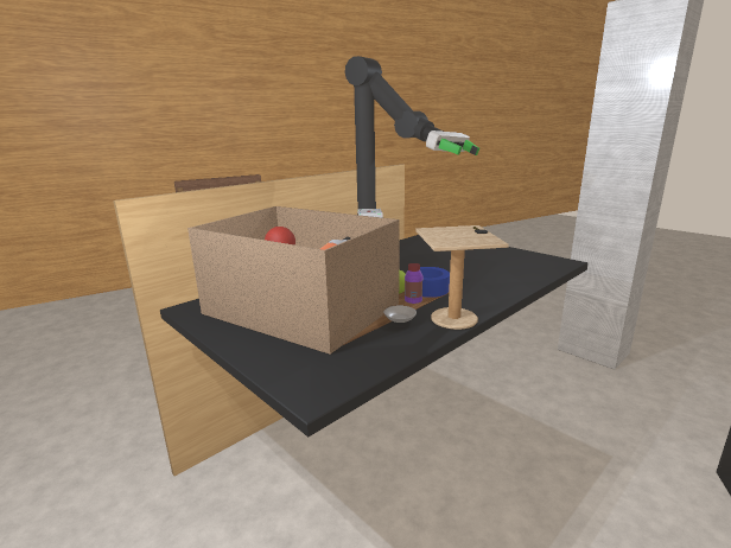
- est. distance the bottle at (413, 284) to the spot at pixel (241, 323): 0.4 m
- the spot at pixel (377, 279) depth (from camera): 1.0 m
- excess range of the spot at pixel (598, 359) relative to the bowl at (400, 313): 1.0 m
- sensor-to-spot at pixel (138, 330) distance: 2.5 m
- the bottle at (413, 284) distance from viewpoint: 1.1 m
- point-to-point distance the bowl at (400, 313)–the spot at pixel (80, 371): 1.8 m
- nearer item, the spot at pixel (80, 371) vs the spot at pixel (668, 45): the spot at pixel (668, 45)
